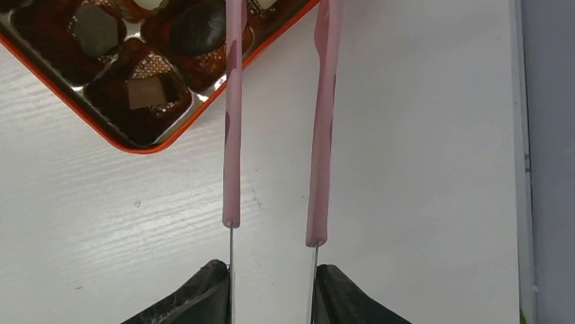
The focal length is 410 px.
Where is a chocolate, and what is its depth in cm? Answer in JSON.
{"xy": [96, 35], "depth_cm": 22.4}
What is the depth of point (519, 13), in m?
0.26
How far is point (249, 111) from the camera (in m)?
0.27
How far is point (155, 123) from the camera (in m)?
0.21
